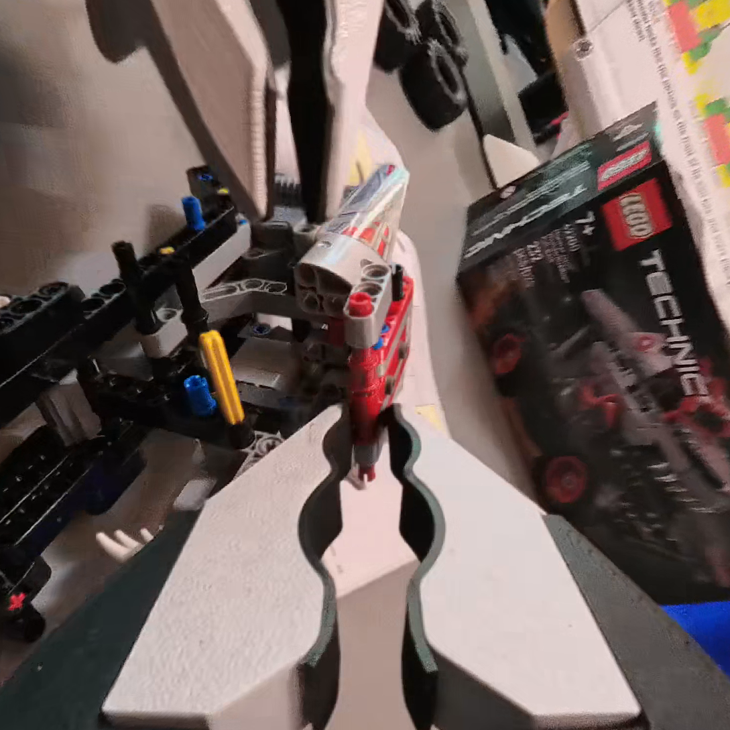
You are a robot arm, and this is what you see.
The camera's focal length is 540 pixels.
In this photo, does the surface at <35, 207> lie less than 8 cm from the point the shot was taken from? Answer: Nope.
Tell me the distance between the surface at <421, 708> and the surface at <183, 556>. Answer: 4.3 cm.
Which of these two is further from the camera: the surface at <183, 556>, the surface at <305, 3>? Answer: The surface at <305, 3>.
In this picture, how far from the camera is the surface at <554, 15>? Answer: 46.9 cm.
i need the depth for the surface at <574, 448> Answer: 36.2 cm.
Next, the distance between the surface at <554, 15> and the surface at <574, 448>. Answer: 33.6 cm.
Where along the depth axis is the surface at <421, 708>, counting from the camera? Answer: 6.9 cm.
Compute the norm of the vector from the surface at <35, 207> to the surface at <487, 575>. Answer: 18.2 cm.
